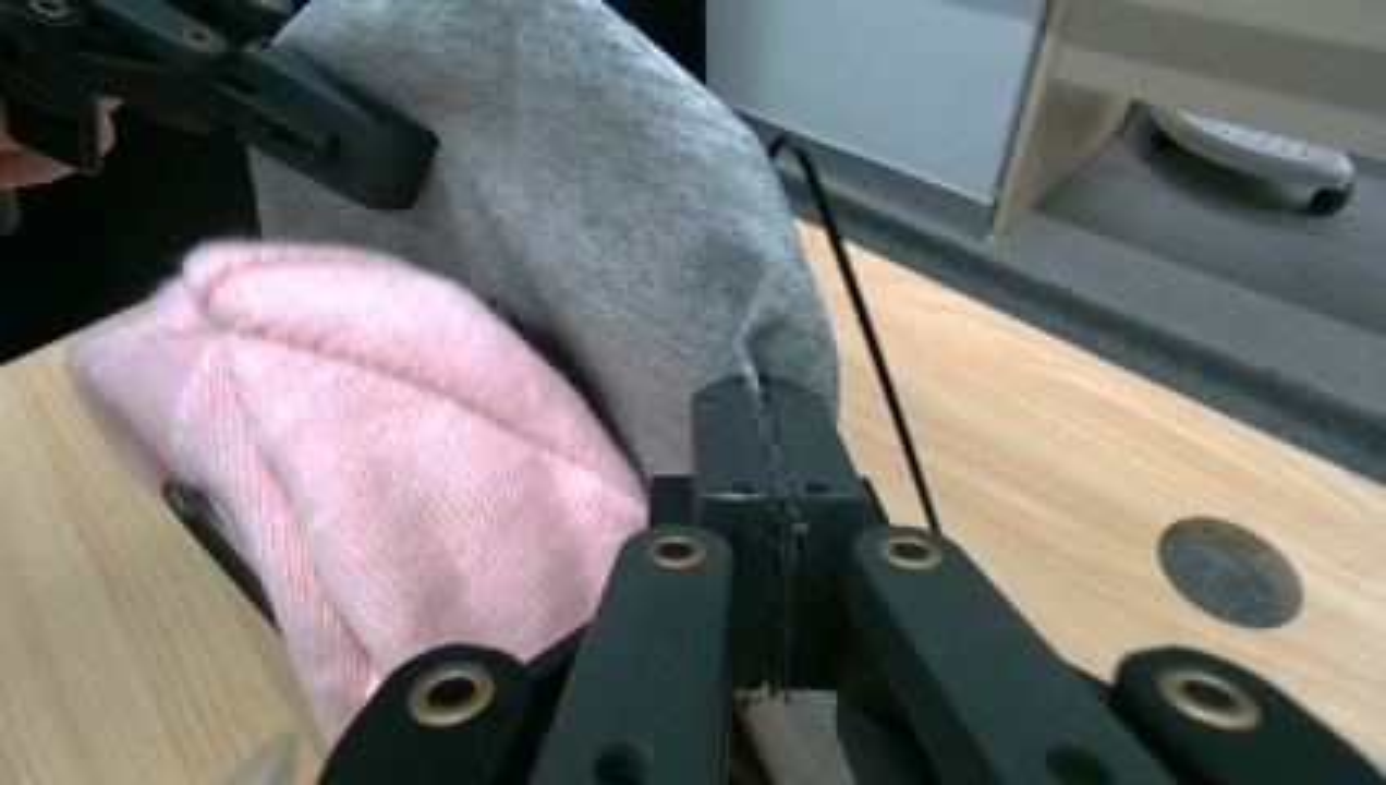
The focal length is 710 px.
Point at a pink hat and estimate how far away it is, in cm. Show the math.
Position in the image: (315, 384)
Edges: (238, 548), (520, 340)
Span in the image = √((520 - 238)² + (548 - 340)²) = 350 px
Actual span ≈ 5.8 cm
Depth = focal length × actual span / span in the image = 710 × 5.8 / 350 = 11.8 cm
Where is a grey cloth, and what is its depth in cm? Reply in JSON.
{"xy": [599, 214], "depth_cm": 12.2}
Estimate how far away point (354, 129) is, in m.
0.155
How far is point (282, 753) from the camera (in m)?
0.253
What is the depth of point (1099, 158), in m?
1.576
